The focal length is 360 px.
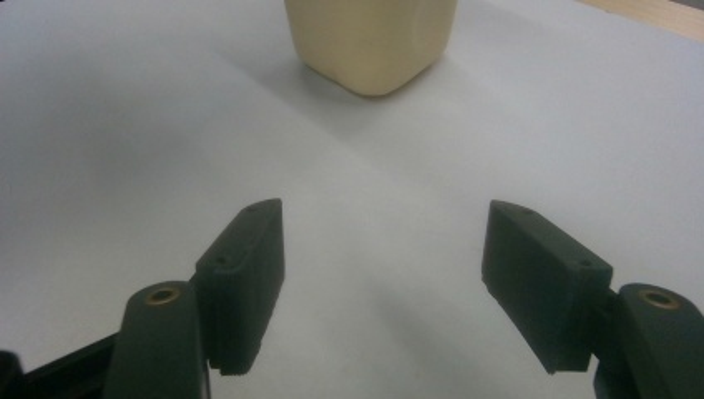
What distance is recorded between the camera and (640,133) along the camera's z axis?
7.85 inches

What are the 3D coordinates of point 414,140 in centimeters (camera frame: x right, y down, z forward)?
(3.5, -3.3, 20.3)

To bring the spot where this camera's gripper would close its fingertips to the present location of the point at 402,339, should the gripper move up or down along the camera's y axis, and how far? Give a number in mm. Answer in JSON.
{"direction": "down", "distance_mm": 49}

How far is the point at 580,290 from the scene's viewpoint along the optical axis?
0.07 metres

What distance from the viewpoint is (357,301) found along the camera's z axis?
15.1 centimetres

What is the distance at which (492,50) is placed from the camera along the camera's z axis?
0.818 ft

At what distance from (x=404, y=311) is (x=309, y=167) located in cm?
9.1

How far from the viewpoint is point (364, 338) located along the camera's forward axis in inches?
5.62

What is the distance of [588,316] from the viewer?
6.9 cm

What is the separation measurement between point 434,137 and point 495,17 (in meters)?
0.14

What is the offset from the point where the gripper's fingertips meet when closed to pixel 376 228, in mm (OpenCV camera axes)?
(3, 7, 59)

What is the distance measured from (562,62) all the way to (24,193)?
0.33 m

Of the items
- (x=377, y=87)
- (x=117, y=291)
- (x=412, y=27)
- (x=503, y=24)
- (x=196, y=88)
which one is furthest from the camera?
(x=503, y=24)

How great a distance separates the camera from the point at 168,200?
0.19 meters

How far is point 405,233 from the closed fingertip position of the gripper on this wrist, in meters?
0.06

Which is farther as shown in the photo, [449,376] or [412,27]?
[412,27]

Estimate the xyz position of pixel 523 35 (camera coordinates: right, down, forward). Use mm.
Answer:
(124, -118, 258)

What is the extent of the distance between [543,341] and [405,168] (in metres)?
0.13

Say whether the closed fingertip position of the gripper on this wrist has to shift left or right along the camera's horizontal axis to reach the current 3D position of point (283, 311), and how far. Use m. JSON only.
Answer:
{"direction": "left", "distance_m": 0.037}

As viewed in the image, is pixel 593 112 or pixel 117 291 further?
pixel 593 112

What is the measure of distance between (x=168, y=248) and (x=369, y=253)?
9.5 cm

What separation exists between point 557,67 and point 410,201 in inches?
5.88

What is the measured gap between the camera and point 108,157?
20.6 cm

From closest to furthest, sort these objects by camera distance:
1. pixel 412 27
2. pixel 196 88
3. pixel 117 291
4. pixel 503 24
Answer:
pixel 117 291 < pixel 412 27 < pixel 196 88 < pixel 503 24

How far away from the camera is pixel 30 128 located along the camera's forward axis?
0.22m

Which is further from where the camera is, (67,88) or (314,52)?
(67,88)

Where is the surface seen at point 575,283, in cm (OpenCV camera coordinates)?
(4.2, 1.6, 6.8)
